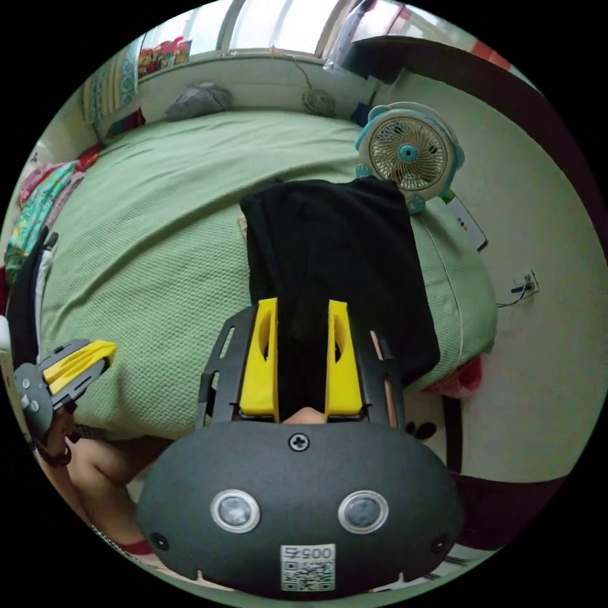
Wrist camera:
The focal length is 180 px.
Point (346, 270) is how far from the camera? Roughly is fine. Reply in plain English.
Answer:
Estimated at 205 millimeters.
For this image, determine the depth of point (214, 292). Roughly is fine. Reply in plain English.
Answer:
It's 222 millimeters away.
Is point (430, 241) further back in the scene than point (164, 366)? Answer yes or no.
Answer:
Yes.
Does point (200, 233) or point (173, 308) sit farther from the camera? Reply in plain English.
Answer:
Point (200, 233) is further.
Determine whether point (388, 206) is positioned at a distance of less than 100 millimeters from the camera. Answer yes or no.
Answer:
No.
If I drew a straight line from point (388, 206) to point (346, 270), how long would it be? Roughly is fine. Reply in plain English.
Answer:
143 millimeters or so.
